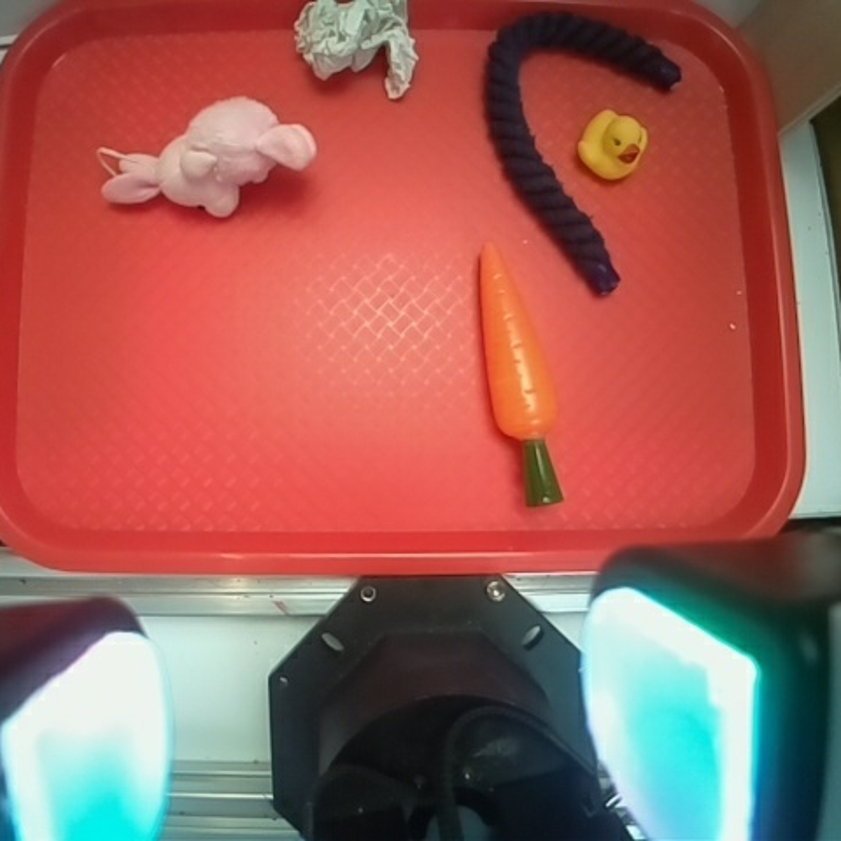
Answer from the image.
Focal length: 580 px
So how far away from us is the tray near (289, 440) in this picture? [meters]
It's 0.286 m away.

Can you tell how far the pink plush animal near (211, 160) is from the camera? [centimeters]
It's about 25.7 cm away.

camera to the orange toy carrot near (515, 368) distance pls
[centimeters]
Roughly 26.9 cm from the viewpoint.

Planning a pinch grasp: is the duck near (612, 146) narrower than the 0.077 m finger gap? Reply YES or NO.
YES

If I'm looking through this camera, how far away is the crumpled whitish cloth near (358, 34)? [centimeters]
It's about 27.1 cm away.

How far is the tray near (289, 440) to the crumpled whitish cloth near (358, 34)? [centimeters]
I'd say 20.1 cm.

